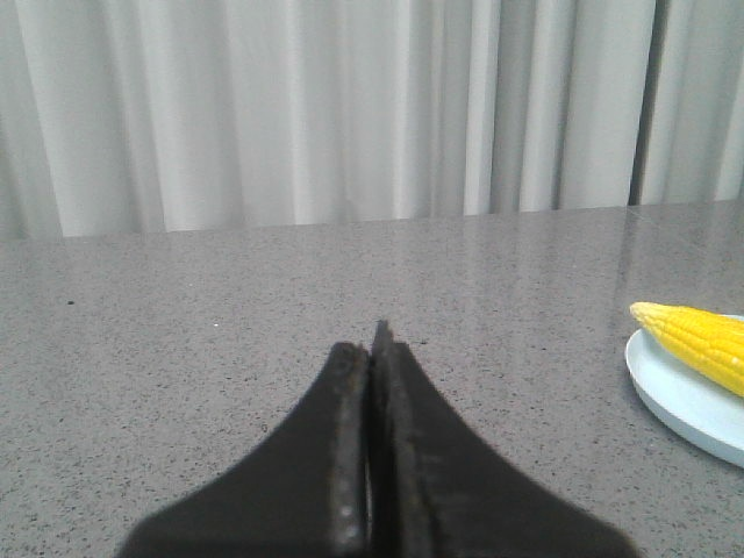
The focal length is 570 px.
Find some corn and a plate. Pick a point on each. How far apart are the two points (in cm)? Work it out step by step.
Corn: at (706, 340), depth ~ 39.5 cm
Plate: at (693, 406), depth ~ 38.4 cm
Gap across the image ~ 4.5 cm
Depth gap = 39.5 - 38.4 = 1.1 cm
Total distance = sqrt(gap across the image**2 + depth gap**2) = sqrt(4.5**2 + 1.1**2) = 4.6 cm
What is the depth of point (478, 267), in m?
0.626
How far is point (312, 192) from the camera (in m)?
0.775
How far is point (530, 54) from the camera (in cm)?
75.6
